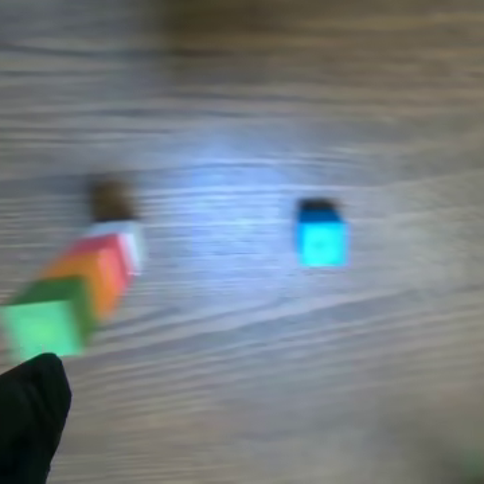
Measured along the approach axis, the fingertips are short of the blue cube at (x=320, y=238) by 14.9 centimeters.
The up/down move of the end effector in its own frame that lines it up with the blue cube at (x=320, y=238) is 4.0 centimeters down.
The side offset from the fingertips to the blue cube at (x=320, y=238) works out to 2.2 centimeters to the right.
